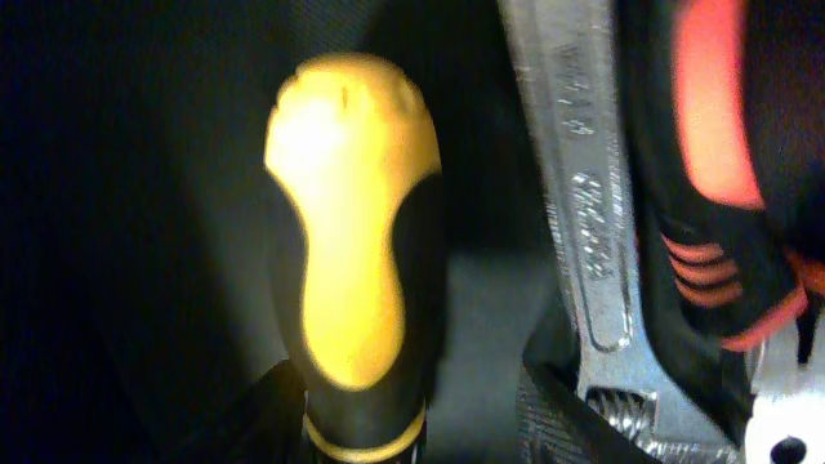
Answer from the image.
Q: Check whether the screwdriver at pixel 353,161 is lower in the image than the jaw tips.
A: no
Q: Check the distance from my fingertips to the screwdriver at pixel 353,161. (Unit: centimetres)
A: 5.8
